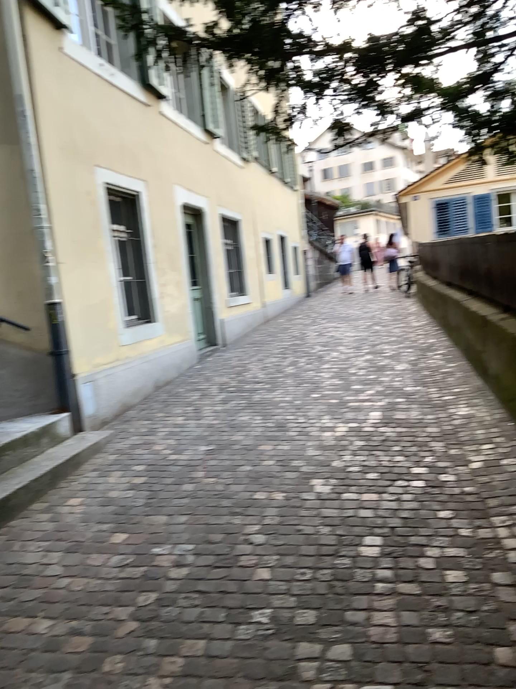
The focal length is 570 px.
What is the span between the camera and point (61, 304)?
471 cm

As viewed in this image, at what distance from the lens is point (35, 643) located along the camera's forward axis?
227 cm

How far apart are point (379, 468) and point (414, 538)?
881mm

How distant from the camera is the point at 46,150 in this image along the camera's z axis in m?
4.74

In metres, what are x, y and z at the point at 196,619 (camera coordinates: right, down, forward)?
(-0.26, 1.13, 2.34)

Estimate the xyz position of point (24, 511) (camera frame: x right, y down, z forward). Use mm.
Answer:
(-1407, 1010, 3441)

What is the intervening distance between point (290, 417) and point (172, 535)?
6.78ft

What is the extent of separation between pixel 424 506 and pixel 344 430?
4.46ft

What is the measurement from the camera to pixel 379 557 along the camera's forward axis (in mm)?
2689

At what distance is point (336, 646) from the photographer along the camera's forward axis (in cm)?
212

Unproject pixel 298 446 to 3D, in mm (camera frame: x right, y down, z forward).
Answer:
(288, 763, 4207)

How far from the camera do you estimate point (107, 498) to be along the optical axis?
356cm

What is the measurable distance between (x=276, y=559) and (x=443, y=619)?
811 millimetres

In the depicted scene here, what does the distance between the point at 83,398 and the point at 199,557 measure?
7.99ft

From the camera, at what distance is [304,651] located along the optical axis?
2109 mm

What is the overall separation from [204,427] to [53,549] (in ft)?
6.37

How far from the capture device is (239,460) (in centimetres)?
403

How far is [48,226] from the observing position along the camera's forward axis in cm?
461
